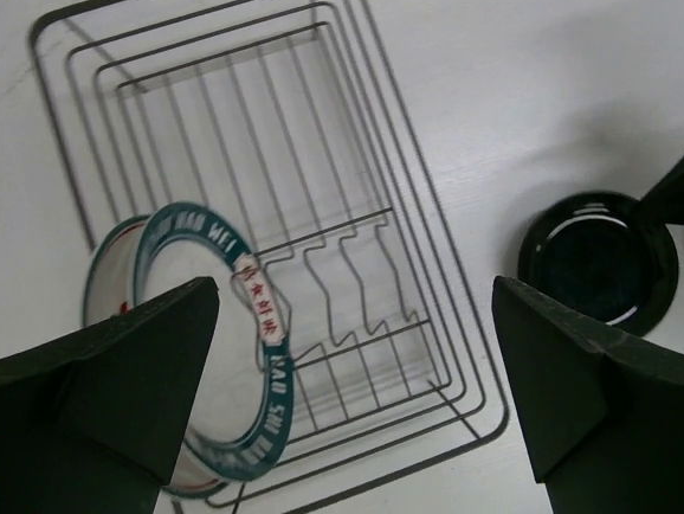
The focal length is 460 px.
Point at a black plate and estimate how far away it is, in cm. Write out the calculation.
Pixel: (608, 265)
Endpoints: (536, 220), (675, 290)
Apparent span = sqrt((675 - 536)^2 + (290 - 220)^2) = 156 px
Actual span ≈ 14.6 cm
Distance from the camera = focal length * actual span / apparent span = 460 * 14.6 / 156 = 43.1 cm
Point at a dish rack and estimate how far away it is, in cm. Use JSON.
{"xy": [230, 87], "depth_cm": 45.0}
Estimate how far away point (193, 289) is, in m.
0.134
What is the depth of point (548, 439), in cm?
10.4
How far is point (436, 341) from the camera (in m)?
0.448
